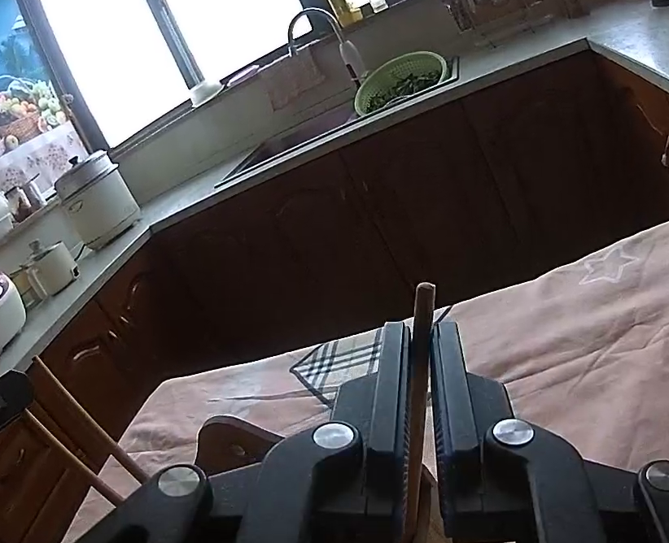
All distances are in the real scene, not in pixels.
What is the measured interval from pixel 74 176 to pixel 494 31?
1409mm

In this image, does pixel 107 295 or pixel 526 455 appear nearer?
pixel 526 455

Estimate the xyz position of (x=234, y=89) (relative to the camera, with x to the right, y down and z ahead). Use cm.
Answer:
(-39.7, -68.1, 179.8)

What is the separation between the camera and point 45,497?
36.91 inches

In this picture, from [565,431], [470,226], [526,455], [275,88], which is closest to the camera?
[526,455]

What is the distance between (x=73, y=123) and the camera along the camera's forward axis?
2.024m

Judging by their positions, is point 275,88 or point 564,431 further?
point 275,88

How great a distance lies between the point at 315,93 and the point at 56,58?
1.299 meters

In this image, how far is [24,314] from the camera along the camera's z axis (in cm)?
118.3

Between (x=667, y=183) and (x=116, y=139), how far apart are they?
2170mm

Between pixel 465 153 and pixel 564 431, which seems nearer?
pixel 564 431

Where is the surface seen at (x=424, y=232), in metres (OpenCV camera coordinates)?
(0.231, -0.101, 1.271)

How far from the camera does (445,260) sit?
1.301 metres

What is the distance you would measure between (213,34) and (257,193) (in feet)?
3.016

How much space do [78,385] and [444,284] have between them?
100.1 centimetres

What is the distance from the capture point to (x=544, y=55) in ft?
3.176

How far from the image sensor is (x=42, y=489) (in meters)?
0.938

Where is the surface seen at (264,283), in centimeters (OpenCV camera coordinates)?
(-20.8, 3.7, 147.5)

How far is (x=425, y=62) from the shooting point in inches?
52.80

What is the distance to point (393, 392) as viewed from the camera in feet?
0.311

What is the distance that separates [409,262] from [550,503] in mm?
1280

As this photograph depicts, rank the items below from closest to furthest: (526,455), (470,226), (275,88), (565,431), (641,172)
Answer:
(526,455) → (565,431) → (641,172) → (470,226) → (275,88)

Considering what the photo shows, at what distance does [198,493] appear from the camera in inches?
2.76
